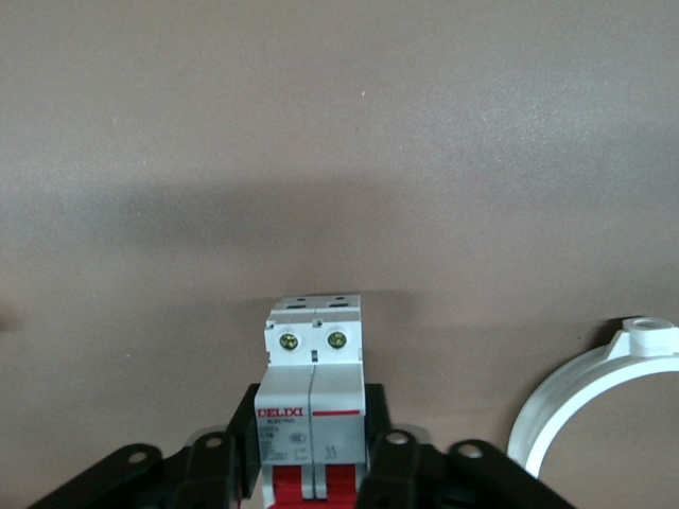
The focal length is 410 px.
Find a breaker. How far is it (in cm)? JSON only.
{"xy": [310, 402], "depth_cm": 13.2}
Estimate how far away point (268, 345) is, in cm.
15.2
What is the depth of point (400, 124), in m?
0.17
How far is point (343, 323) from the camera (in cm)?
15.1
